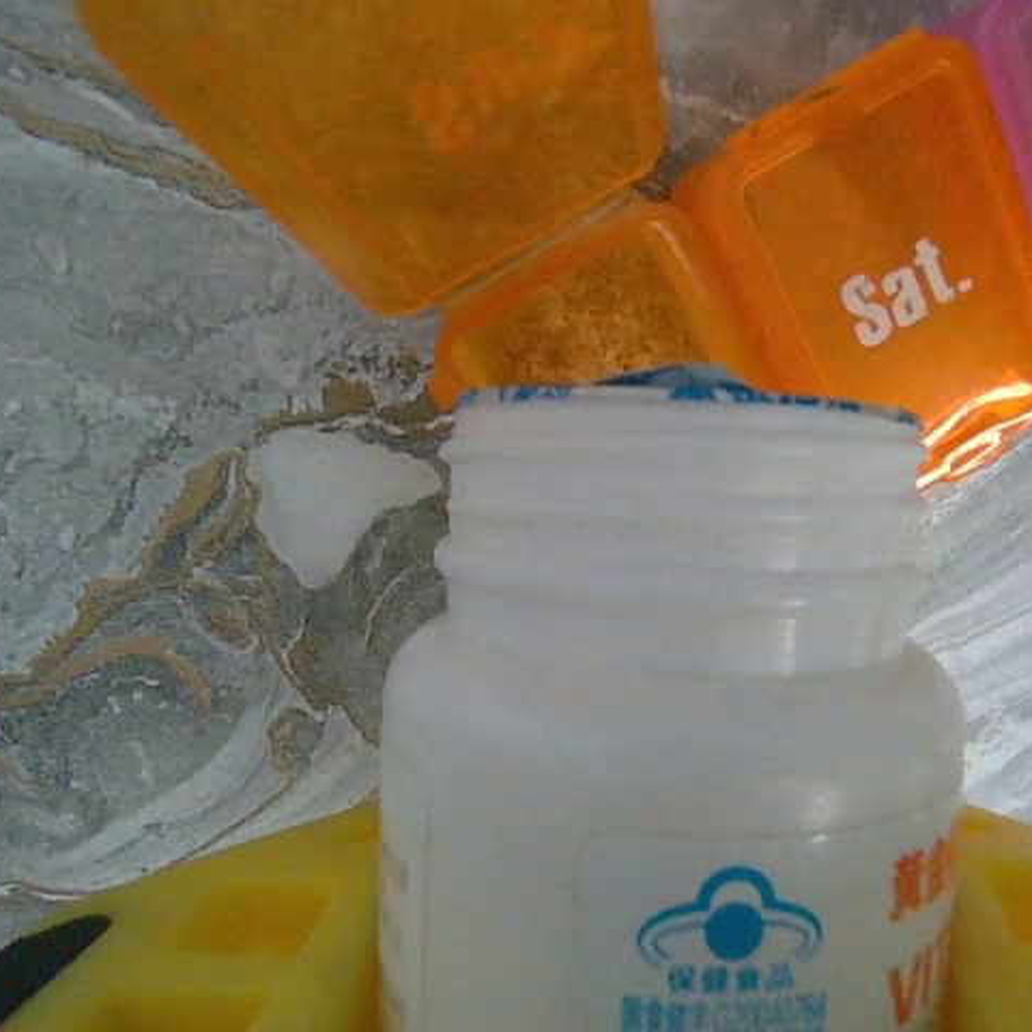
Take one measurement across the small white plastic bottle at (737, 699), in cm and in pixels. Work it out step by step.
Actual span ≈ 4.2 cm
Opposite edges: (385, 699), (959, 699)
Span in the image = 959 - 385 = 574 px
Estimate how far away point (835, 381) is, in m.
0.082
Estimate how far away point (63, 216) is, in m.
0.086
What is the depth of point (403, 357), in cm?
9.7
